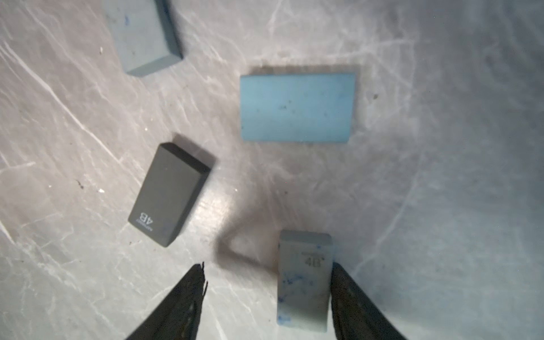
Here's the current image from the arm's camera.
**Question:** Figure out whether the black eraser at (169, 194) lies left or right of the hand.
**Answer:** left

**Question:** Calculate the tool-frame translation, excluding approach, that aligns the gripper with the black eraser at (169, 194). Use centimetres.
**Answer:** left: 4.7 / up: 3.5

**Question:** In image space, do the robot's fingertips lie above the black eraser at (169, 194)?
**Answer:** no

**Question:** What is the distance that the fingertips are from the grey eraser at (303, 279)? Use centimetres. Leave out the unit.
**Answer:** 1.8

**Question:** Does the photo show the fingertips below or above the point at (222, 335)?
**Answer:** above

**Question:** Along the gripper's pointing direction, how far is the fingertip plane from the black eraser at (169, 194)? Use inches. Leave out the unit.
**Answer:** 0.5

